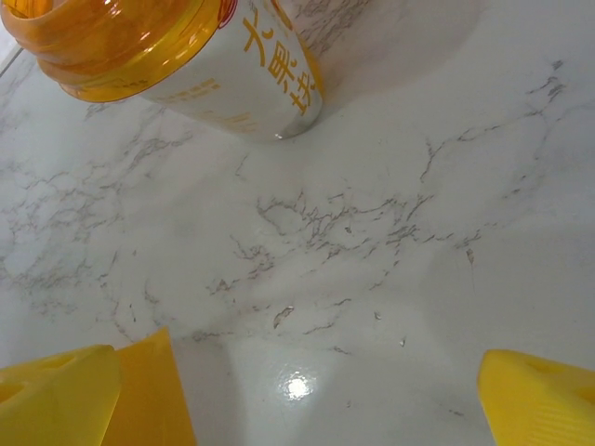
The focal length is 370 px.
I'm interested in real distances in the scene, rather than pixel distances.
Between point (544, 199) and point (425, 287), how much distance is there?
0.06 meters

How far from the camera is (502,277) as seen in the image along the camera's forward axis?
13.7 cm

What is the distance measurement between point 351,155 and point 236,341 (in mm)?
114

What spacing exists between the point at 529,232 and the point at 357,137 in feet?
0.28

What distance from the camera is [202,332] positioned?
20.8 cm

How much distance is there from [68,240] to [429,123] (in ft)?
0.94

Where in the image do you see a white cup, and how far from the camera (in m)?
[232, 84], 0.139 m

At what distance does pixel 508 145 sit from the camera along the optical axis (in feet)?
0.47

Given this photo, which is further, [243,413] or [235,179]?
[235,179]

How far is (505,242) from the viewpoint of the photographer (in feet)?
0.45

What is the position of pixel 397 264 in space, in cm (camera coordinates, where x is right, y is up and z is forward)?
(4.3, -1.6, 15.8)

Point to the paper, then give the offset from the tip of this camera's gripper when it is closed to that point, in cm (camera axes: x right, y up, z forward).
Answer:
[158, 390], offset (-8.5, -6.4, 12.7)

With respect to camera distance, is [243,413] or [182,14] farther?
[243,413]

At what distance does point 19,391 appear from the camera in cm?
6.9

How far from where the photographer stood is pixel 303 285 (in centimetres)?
18.0

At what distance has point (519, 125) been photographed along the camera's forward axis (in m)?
0.14

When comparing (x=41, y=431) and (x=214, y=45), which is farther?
(x=214, y=45)

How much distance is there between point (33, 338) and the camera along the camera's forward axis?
30.1 centimetres

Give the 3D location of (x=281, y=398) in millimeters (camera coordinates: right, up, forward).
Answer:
(-8, -83, 176)
